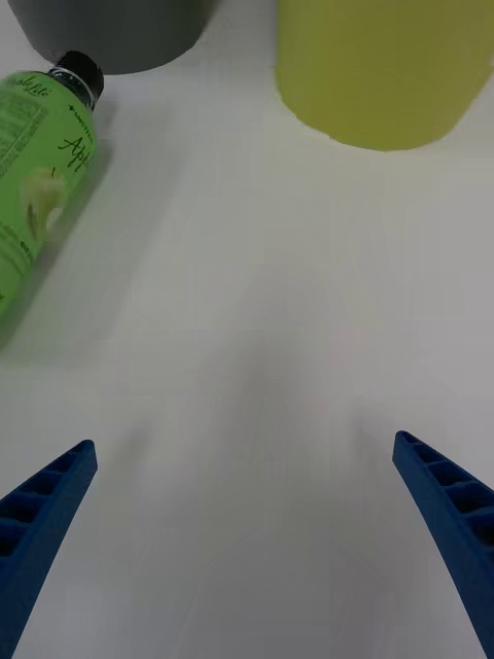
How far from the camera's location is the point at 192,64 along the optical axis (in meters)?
0.332

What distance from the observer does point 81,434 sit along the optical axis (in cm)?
20.8

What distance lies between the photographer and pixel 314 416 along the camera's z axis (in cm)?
21.6

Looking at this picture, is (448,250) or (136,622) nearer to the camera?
(136,622)

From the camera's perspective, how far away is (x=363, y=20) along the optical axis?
0.223 meters

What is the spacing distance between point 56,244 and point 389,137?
0.789 ft

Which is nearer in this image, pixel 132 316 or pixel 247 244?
pixel 132 316

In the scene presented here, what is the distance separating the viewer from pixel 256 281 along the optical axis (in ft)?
0.815

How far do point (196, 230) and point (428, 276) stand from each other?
0.152 metres

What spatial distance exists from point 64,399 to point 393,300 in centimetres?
19.8

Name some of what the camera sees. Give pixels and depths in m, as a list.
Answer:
- green bottle (34, 174): 0.214 m

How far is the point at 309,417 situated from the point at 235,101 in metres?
0.251

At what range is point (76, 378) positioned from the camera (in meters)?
0.219

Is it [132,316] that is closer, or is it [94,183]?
[132,316]

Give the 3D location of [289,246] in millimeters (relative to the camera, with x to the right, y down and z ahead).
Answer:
(28, -54, 260)

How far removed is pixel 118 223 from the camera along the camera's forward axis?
0.262 metres

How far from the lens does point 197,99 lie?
0.314 m

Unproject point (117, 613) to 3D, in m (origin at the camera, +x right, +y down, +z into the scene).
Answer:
(-0.057, 0.125, 0.177)
